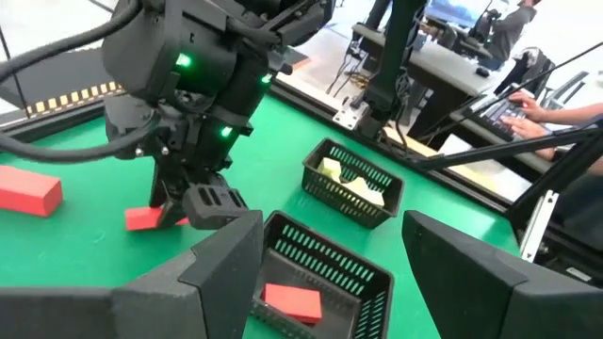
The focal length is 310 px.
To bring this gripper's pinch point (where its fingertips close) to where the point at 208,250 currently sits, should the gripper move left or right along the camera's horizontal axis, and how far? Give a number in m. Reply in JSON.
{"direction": "left", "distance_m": 0.033}

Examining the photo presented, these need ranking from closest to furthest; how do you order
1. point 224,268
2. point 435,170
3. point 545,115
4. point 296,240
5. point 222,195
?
1. point 224,268
2. point 222,195
3. point 296,240
4. point 435,170
5. point 545,115

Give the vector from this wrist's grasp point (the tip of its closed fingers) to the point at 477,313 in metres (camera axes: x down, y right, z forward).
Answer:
(0.012, 0.028, -0.043)

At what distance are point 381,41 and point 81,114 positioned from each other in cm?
91.8

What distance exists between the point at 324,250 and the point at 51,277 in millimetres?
274

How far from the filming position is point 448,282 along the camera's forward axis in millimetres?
77

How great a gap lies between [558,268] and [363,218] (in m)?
0.55

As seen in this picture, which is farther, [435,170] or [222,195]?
[435,170]

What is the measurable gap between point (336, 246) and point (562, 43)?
442.1cm

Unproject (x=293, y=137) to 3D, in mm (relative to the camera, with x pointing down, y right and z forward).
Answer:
(-72, -21, 621)

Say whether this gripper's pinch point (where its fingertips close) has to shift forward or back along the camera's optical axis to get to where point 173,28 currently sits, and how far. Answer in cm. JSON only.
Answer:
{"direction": "forward", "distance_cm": 7.7}

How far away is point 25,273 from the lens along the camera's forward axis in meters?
0.28

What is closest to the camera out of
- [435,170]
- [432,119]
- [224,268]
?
[224,268]

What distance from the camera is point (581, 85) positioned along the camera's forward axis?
3.77 metres

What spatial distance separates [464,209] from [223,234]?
676 millimetres

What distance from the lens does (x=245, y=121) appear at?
0.917ft

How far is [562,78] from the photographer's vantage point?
3.90 m

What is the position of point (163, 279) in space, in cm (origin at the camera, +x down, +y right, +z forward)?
(2.1, -2.8, 6.1)

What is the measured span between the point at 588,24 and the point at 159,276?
4.71 m

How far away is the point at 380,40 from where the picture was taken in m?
1.04

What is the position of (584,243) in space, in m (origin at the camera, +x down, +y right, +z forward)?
(0.166, 0.656, 0.706)

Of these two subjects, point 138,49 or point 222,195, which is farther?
point 222,195

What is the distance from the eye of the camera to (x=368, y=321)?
328 mm

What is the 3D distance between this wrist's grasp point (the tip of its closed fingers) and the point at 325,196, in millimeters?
376

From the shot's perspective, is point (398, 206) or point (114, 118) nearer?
point (114, 118)

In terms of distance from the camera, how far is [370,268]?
0.35 m

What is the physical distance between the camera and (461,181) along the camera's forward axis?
72.7cm
